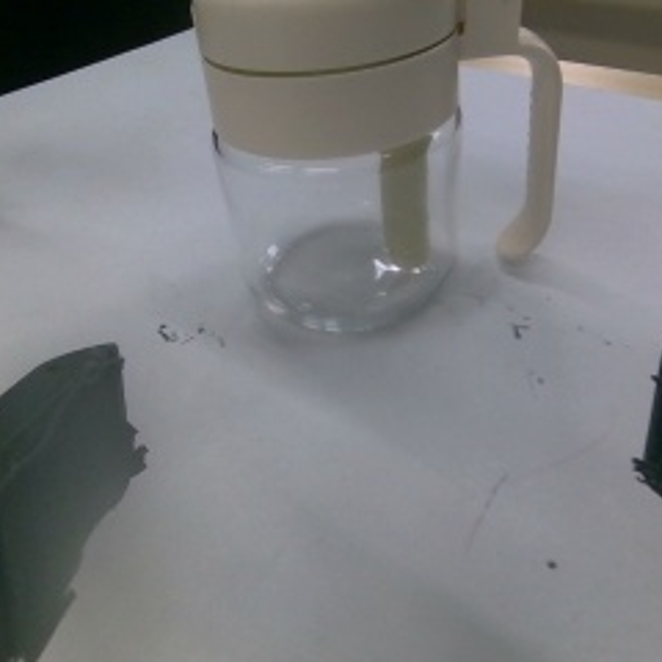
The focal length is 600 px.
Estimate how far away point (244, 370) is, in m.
0.211
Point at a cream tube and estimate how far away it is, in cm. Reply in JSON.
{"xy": [406, 199], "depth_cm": 18.8}
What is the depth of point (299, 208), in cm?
18.6
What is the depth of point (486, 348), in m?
0.207
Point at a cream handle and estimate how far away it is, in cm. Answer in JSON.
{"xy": [536, 147], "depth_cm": 20.8}
